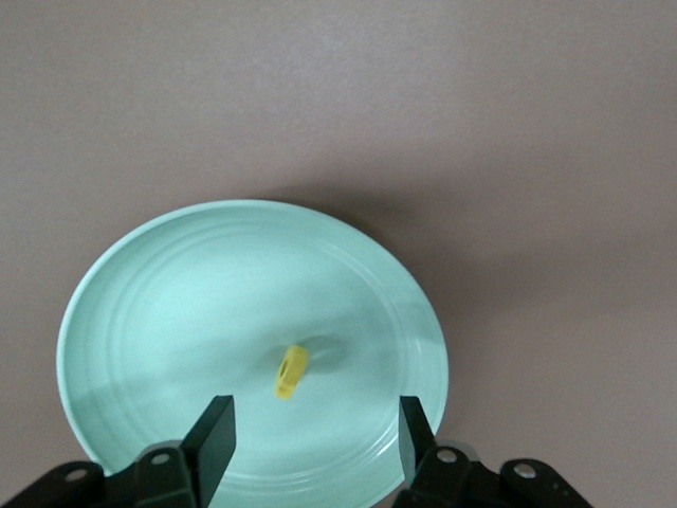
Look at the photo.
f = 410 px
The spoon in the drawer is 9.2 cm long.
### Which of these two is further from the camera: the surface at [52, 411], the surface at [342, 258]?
surface at [52, 411]

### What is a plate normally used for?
It is used for serving and eating food.

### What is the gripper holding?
Nothing

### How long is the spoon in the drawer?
9.2 cm

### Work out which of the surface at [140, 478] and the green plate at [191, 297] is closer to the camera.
surface at [140, 478]

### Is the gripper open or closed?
Open

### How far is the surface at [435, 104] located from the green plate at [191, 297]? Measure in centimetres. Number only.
15.8

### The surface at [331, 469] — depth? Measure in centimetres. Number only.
24.4

